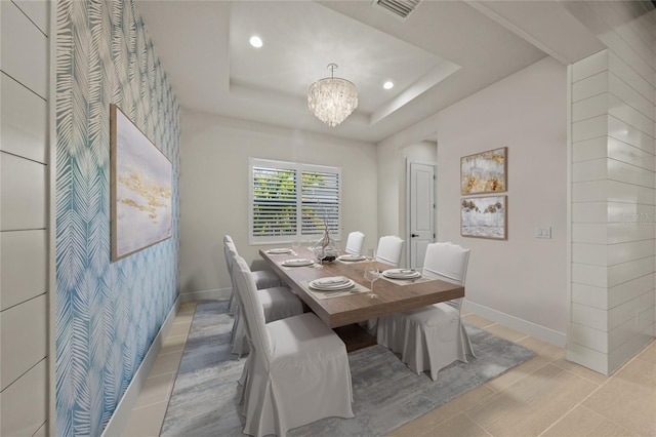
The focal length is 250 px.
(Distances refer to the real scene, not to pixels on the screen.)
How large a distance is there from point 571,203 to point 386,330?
189 centimetres

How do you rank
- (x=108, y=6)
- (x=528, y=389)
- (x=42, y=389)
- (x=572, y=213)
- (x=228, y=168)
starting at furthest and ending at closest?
(x=228, y=168) > (x=572, y=213) > (x=528, y=389) > (x=108, y=6) > (x=42, y=389)

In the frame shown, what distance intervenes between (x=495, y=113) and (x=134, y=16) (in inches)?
135

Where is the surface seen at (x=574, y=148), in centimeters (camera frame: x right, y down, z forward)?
(203, -58, 203)

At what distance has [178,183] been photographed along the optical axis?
338 centimetres

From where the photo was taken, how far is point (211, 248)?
3691 mm

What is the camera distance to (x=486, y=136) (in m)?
2.89

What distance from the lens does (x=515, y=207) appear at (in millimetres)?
2621

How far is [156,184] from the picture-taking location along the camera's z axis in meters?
2.12

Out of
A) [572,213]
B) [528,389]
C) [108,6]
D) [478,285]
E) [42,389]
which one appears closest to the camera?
[42,389]

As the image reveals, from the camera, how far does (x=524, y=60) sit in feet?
7.93

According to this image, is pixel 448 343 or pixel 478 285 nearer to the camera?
pixel 448 343

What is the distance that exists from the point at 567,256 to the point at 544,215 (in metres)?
0.48

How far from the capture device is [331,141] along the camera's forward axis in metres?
4.50

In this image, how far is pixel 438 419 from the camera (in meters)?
1.48

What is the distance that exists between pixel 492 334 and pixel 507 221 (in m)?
1.20

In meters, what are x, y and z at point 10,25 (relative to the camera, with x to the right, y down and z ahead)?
(-0.78, -0.48, 0.61)

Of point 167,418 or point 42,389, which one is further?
point 167,418

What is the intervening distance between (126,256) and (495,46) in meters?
3.40

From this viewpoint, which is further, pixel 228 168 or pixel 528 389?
pixel 228 168

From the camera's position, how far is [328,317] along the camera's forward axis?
4.21 feet

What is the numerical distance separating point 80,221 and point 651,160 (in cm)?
428

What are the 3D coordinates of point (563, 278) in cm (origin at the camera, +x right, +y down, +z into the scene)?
(218, 56, 229)
